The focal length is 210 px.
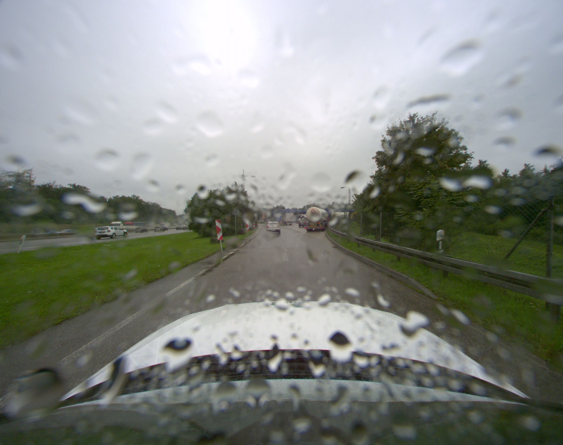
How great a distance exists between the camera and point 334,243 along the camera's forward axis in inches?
529

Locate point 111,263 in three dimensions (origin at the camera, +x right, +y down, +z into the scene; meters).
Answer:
(-5.99, 1.45, 7.27)

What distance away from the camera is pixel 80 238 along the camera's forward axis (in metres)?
33.1

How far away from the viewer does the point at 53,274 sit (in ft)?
20.1

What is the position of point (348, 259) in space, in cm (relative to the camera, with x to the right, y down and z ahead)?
(248, 148, 827)

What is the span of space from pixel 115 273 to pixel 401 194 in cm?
1558

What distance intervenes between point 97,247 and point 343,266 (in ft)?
55.7

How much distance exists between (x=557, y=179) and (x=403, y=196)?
74332 millimetres

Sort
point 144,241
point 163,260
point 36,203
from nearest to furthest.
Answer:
point 163,260 < point 144,241 < point 36,203

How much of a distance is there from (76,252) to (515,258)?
160ft

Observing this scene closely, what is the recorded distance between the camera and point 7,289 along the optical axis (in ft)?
14.5

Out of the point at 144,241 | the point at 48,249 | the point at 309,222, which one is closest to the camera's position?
the point at 48,249

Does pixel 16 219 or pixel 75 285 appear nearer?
pixel 75 285

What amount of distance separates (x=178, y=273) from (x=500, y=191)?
87042 millimetres

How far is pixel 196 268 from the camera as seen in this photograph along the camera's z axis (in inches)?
388

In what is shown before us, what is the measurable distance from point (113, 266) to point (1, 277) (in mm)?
3605

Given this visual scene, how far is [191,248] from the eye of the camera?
1191 centimetres

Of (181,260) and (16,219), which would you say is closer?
(181,260)

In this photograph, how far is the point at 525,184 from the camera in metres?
59.6

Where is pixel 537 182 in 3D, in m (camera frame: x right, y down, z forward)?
(69.57, -10.42, 58.05)

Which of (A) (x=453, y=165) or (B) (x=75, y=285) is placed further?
(A) (x=453, y=165)

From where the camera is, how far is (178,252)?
9642 mm

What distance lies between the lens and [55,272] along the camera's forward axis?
6101 mm
